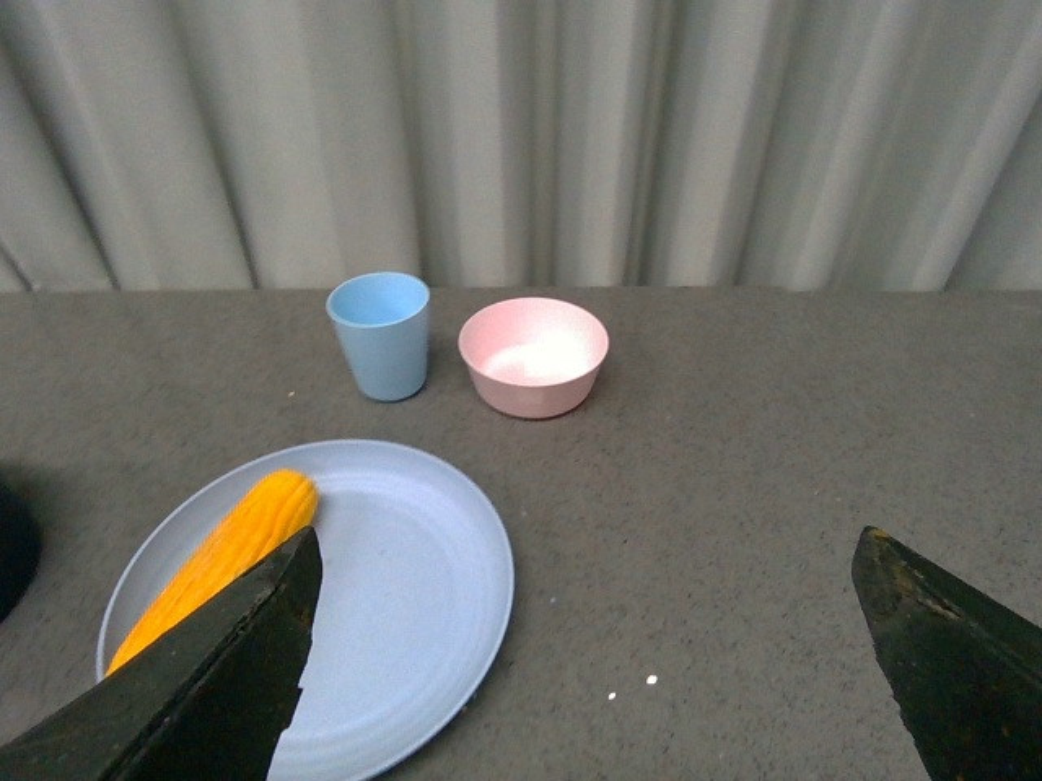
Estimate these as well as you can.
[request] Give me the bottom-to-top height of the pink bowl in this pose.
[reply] Roughly 4.3 centimeters
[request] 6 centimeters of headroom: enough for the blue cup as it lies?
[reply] No
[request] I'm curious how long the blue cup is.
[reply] Roughly 10.1 centimeters
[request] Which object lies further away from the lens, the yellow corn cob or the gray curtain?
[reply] The gray curtain
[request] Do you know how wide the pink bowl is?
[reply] Roughly 11.1 centimeters
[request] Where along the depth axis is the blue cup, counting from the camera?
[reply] Roughly 53.4 centimeters
